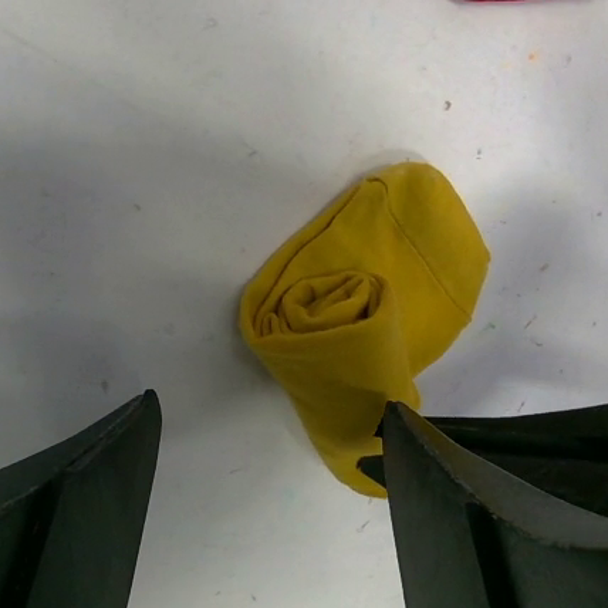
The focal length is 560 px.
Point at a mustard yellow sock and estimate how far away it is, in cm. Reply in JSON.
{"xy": [362, 299], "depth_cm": 16.4}
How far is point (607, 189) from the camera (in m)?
0.260
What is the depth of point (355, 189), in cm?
17.7
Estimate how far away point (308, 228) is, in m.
0.173
